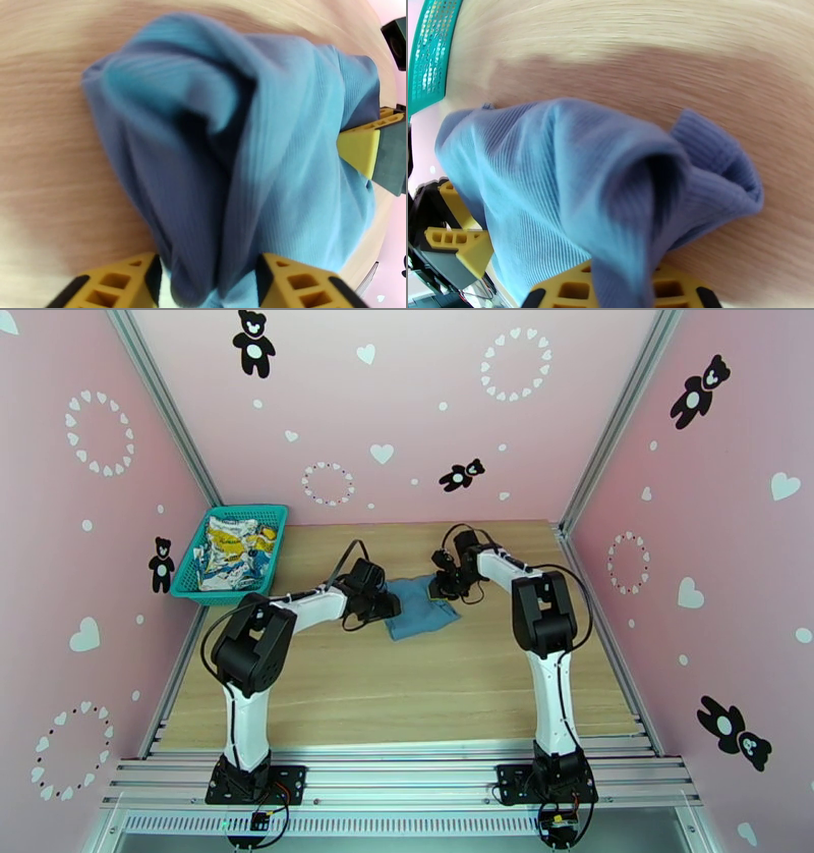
(1) sideways and vertical correction to aim the gripper at the blue cloth seen at (238, 152)?
a) right: 1.0 cm, then up: 4.9 cm
b) right: 1.0 cm, then down: 4.9 cm
Solution: a) right: 1.0 cm, then up: 4.9 cm
(2) Along the approach direction, how far is the blue cloth seen at (238, 152) past the fingertips?
a) 2.8 cm
b) 1.6 cm
Solution: b) 1.6 cm
